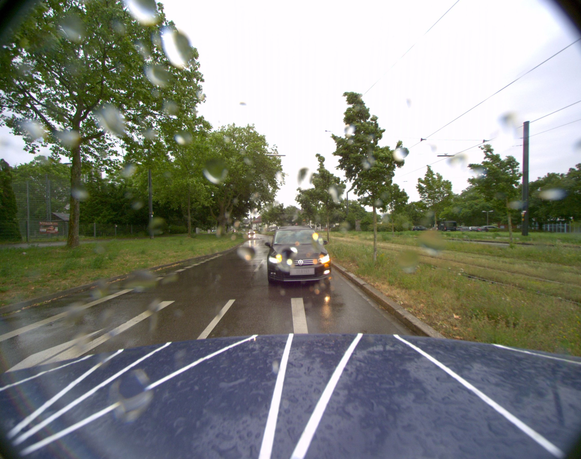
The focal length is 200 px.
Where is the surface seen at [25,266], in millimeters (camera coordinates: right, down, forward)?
(-9010, 1172, 6902)

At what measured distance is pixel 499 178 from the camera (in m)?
11.3

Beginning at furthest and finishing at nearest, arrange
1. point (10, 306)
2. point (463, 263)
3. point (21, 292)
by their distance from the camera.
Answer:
point (463, 263) → point (21, 292) → point (10, 306)

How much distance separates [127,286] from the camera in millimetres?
7229

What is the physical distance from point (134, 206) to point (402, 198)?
1290 inches

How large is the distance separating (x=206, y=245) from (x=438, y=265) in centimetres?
1676

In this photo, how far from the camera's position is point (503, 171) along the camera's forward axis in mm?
12103

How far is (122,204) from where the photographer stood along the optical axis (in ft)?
72.7

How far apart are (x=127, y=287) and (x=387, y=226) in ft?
142

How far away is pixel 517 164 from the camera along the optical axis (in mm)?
11402

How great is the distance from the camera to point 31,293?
205 inches

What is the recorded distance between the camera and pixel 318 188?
1395 cm

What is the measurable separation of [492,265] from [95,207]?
3014 cm

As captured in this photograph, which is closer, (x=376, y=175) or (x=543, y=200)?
(x=376, y=175)

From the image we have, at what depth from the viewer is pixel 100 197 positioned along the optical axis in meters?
20.7

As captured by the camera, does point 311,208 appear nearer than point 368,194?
No

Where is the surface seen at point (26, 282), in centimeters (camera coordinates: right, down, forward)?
(-736, 140, 565)

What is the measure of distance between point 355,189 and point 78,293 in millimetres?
9023

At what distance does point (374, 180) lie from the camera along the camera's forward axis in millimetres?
7163

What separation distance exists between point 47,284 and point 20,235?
14.2 metres

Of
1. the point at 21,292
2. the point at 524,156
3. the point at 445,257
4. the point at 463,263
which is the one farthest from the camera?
the point at 524,156

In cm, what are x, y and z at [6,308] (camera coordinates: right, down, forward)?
(-614, 164, 439)

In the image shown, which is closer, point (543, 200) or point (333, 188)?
point (333, 188)
